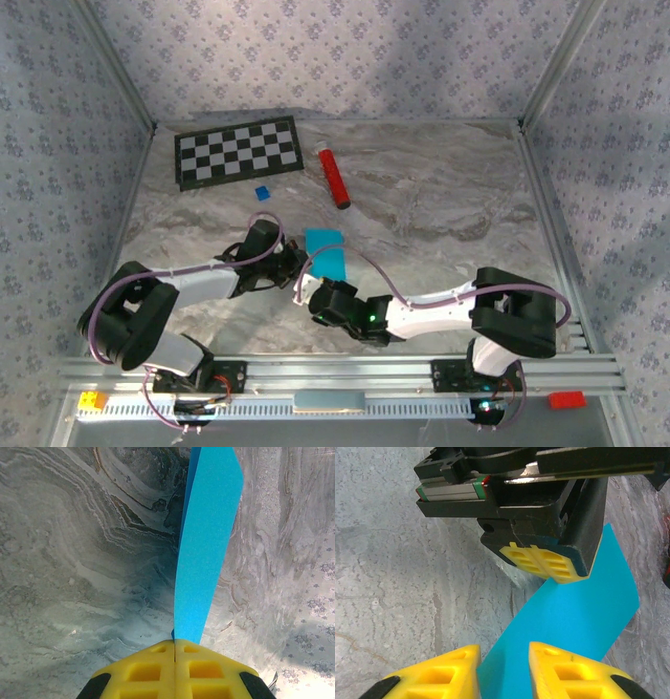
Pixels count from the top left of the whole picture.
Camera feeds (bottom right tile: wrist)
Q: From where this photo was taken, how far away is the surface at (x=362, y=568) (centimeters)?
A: roughly 13.4 cm
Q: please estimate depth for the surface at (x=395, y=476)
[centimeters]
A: roughly 16.5 cm
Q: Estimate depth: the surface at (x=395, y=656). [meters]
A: roughly 0.124 m
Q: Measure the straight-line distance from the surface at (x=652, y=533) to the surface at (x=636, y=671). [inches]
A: roughly 7.6 in
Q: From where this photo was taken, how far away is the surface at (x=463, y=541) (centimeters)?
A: roughly 16.9 cm
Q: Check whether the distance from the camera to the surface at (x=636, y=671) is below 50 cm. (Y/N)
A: Y
